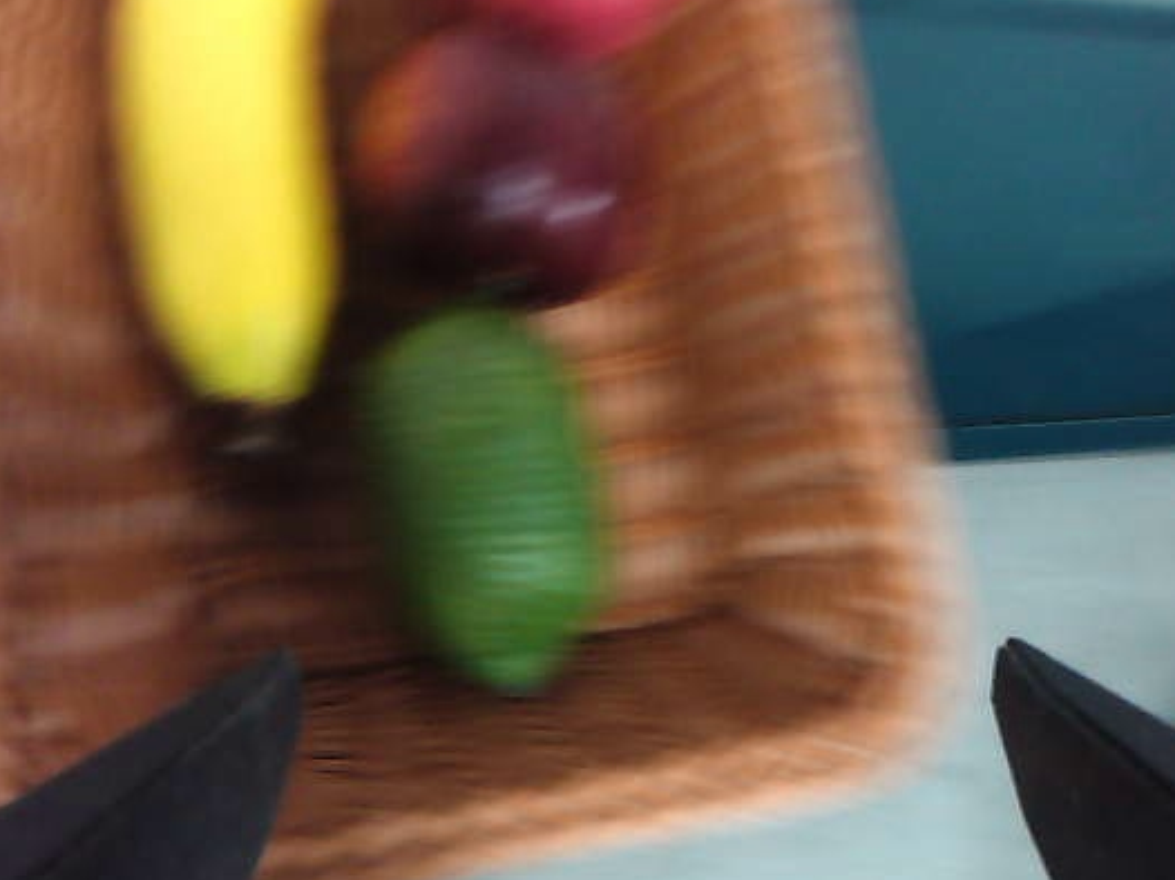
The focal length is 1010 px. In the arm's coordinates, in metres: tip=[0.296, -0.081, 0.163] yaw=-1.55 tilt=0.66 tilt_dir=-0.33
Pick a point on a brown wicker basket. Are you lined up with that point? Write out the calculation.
Brown wicker basket: at (765, 664)
Going straight down, the gripper lands at: (535, 683)
Offset right in the picture ~ 0.056 m
Offset up in the picture ~ 0.005 m
Picture right, in the arm's axes = (cos(yaw), sin(yaw)) = (cos(-1.55), sin(-1.55)) = (0.021, -1.000)
Picture up, in the arm's axes = (-sin(yaw), cos(yaw)) = (1.000, 0.021)
Move = offset right * picture right + offset up * picture up = 0.056 * (0.021, -1.000) + 0.005 * (1.000, 0.021) = (0.006, -0.056) m
Goal = tip + move = (0.296, -0.081) + (0.006, -0.056) = (0.302, -0.137) m
Length of the move = sqrt(0.006**2 + (-0.056)**2) = 0.056 m
Lined up (within 0.02 m)? 0.056 >= 0.02, so no
